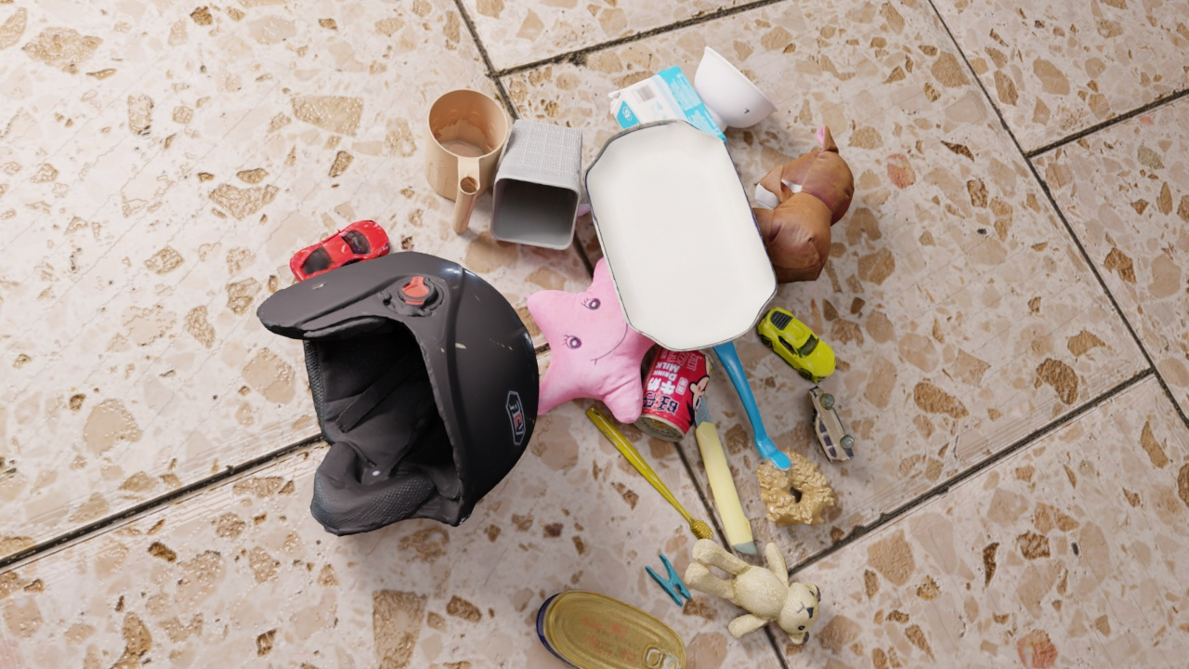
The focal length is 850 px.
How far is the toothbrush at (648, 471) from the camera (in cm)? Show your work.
Opposite edges: (589, 407), (709, 539)
True size parallel to the image plane ≈ 19.1 cm
Size in the image = sqrt((709 - 589)^2 + (539 - 407)^2) = 178 px
Depth = focal length * true size / size in the image = 850 * 19.1 / 178 = 91.2 cm
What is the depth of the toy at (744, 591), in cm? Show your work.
Opposite edges: (689, 587), (818, 587)
True size parallel to the image plane ≈ 13.3 cm
Size in the image = 818 - 689 = 129 px
Depth = focal length * true size / size in the image = 850 * 13.3 / 129 = 87.6 cm
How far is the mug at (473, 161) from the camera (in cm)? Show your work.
Opposite edges: (496, 102), (452, 228)
True size parallel to the image plane ≈ 14.4 cm
Size in the image = sqrt((496 - 452)^2 + (228 - 102)^2) = 133 px
Depth = focal length * true size / size in the image = 850 * 14.4 / 133 = 92.0 cm
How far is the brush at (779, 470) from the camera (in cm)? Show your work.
Opposite edges: (731, 342), (793, 525)
True size parallel to the image plane ≈ 21.3 cm
Size in the image = sqrt((793 - 731)^2 + (525 - 342)^2) = 193 px
Depth = focal length * true size / size in the image = 850 * 21.3 / 193 = 93.8 cm
